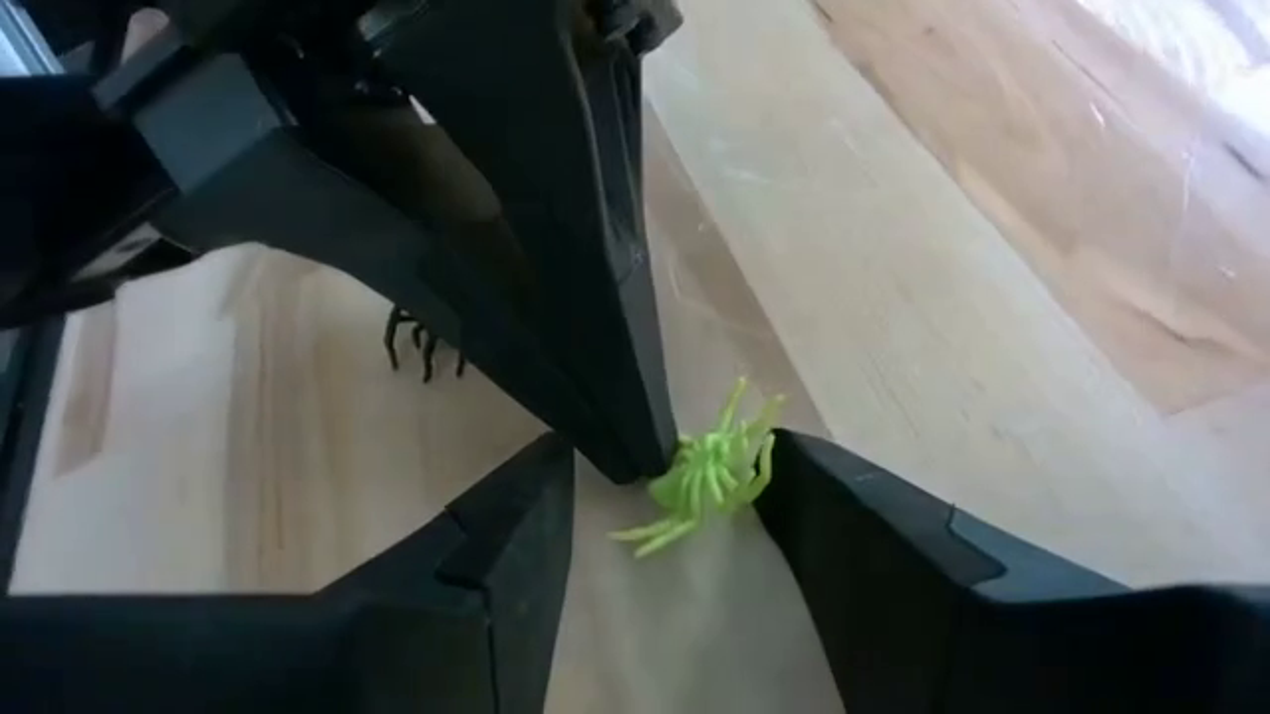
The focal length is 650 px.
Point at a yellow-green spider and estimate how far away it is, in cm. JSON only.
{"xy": [707, 476], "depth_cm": 10.0}
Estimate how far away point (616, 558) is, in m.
0.10
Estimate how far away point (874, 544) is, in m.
0.07
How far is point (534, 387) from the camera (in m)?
0.11
